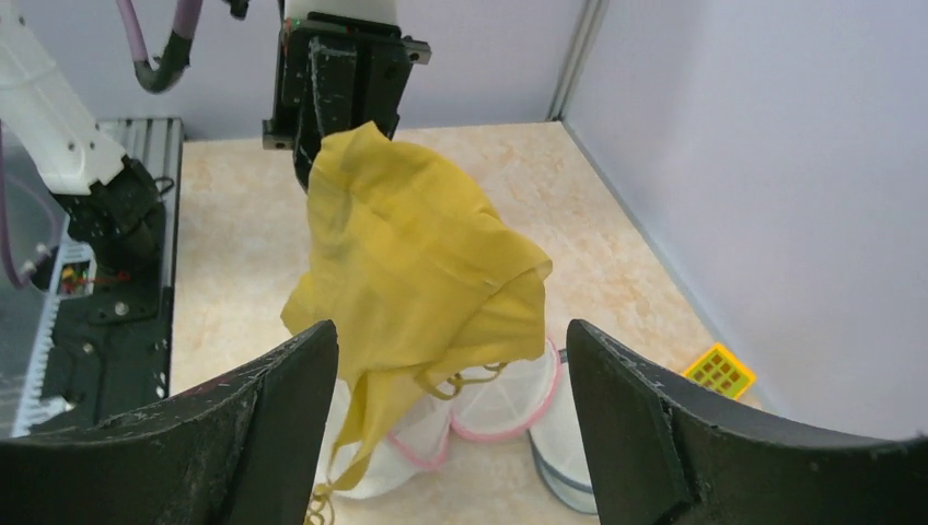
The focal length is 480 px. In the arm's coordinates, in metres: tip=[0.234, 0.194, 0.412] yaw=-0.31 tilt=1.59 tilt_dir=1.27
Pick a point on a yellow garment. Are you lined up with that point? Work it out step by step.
Yellow garment: at (424, 279)
Going straight down, the gripper lands: below the image
Gap right in the image ≈ -0.004 m
Gap up in the image ≈ 0.069 m
Image right, in the arm's axes = (cos(yaw), sin(yaw)) = (cos(-0.31), sin(-0.31)) = (0.952, -0.305)
Image up, in the arm's axes = (-sin(yaw), cos(yaw)) = (0.305, 0.952)
Move = gap right * image right + gap up * image up = -0.004 * (0.952, -0.305) + 0.069 * (0.305, 0.952) = (0.017, 0.067) m
New position = tip + move = (0.234, 0.194) + (0.017, 0.067) = (0.251, 0.261) m
Distance to move = sqrt(0.017^2 + 0.067^2) = 0.069 m
Lined up (within 0.02 m)? 0.069 >= 0.02, so no
